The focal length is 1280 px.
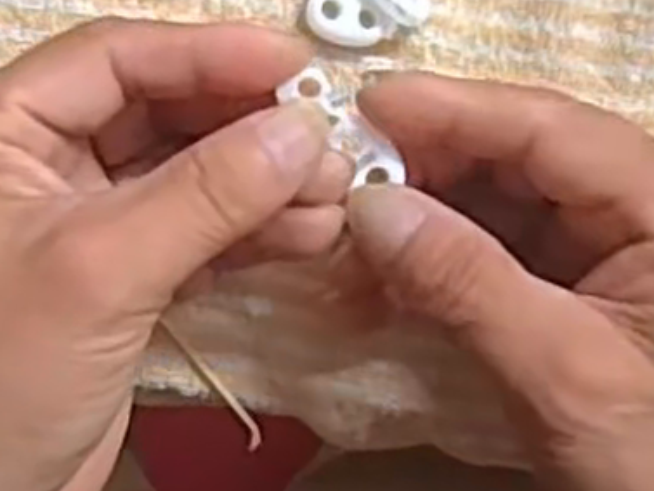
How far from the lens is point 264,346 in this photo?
0.345 m

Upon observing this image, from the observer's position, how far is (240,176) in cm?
26.8

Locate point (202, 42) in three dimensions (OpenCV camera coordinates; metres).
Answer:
(-0.027, -0.044, 0.273)

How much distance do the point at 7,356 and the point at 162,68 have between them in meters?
0.071

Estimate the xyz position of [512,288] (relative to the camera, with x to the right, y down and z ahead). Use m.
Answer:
(0.040, 0.009, 0.284)

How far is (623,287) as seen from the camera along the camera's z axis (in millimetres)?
283

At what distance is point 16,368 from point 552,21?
0.180 m

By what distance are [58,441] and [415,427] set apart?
13.3cm

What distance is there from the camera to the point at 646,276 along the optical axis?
11.03 inches

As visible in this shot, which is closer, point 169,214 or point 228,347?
point 169,214

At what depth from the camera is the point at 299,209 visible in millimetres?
291

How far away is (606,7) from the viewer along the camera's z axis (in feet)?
1.169

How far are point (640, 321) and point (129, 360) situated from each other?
108 mm

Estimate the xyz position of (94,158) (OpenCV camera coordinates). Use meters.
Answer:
(-0.055, -0.020, 0.297)

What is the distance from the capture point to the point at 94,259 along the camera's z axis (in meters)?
0.250

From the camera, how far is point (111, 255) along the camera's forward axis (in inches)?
9.90

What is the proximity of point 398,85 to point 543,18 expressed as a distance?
78 millimetres

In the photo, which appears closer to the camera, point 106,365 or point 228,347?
point 106,365

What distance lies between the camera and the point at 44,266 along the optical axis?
25.2 cm

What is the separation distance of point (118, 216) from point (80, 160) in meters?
0.042
